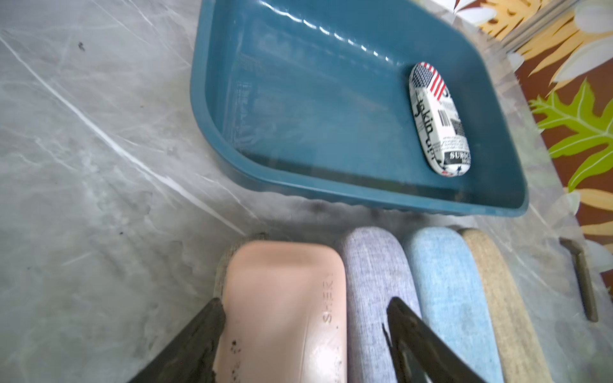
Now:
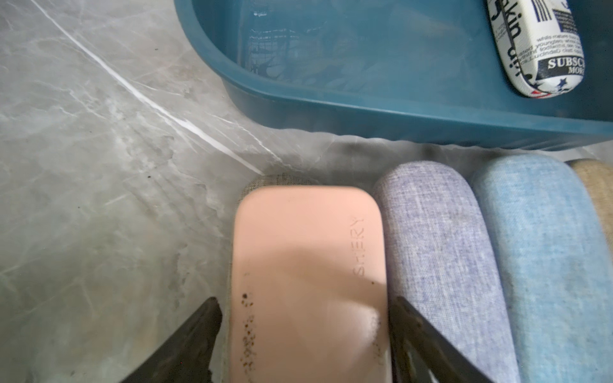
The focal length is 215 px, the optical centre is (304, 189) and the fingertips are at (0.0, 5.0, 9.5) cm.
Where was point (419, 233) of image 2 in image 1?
[369, 287]
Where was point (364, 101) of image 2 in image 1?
[335, 187]
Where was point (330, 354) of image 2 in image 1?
out of view
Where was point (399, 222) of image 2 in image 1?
[355, 277]
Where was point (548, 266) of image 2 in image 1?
[451, 311]
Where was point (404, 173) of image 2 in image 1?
[358, 236]
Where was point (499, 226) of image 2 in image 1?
[421, 281]
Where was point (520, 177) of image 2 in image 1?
[433, 244]
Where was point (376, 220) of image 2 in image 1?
[342, 274]
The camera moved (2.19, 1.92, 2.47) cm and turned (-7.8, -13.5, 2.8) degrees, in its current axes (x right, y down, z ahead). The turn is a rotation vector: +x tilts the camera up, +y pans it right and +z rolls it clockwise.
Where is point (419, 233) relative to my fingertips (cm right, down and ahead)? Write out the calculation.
In image 1: (369, 287)
Lens distortion: small, but non-square pixels can throw off triangulation
Estimated depth ≈ 10.3 cm
Right of the camera = (x - centre x) · depth / focal length = (419 - 304) · 10.3 / 215 = 5.5 cm
Down from the camera = (y - centre y) · depth / focal length = (233 - 189) · 10.3 / 215 = 2.1 cm
Offset = (right, down, depth) - fingertips = (5.5, 2.1, 10.3) - (0.0, 5.0, 9.5) = (5.5, -2.9, 0.8) cm
Between the fingers? no
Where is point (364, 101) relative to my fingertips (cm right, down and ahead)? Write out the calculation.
In image 1: (335, 187)
Lens distortion: small, but non-square pixels can throw off triangulation
Estimated depth ≈ 10.4 cm
Right of the camera ≈ 2.9 cm
Down from the camera ≈ -4.0 cm
Offset = (right, down, depth) - fingertips = (2.9, -4.0, 10.4) - (0.0, 5.0, 9.5) = (2.9, -9.0, 0.9) cm
Between the fingers? no
